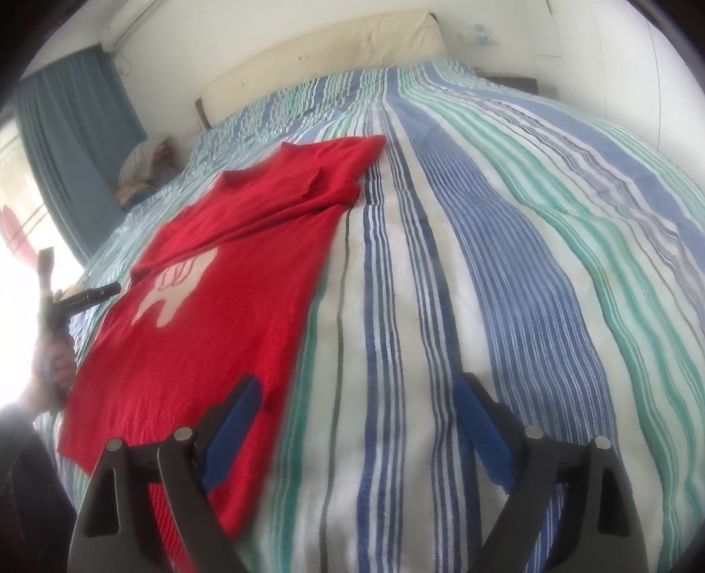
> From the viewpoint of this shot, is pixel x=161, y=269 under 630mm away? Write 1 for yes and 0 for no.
1
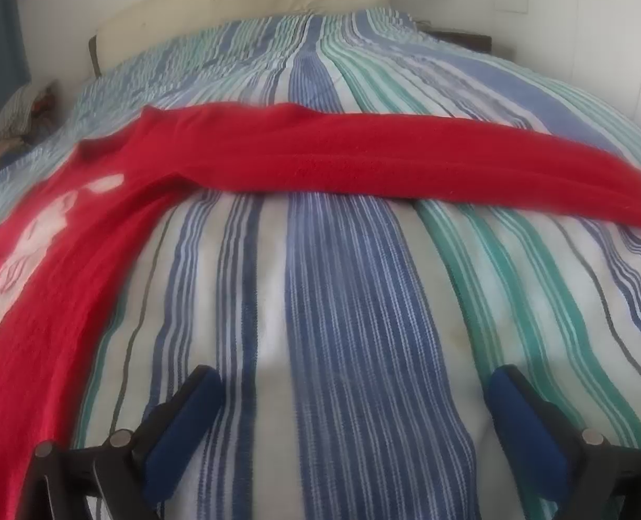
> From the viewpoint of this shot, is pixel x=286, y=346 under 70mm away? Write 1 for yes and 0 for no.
0
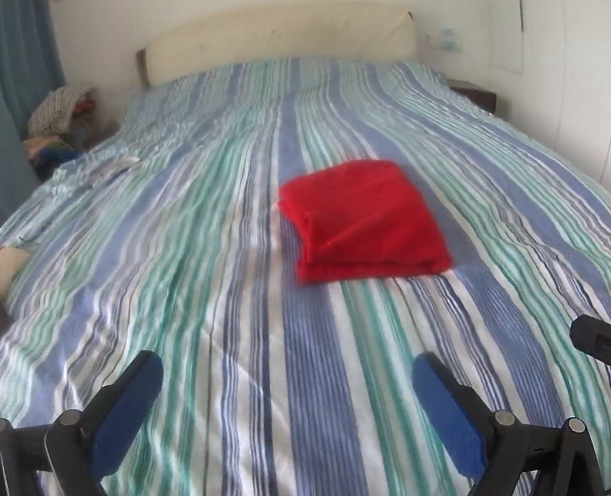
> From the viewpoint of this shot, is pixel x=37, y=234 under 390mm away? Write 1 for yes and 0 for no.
0
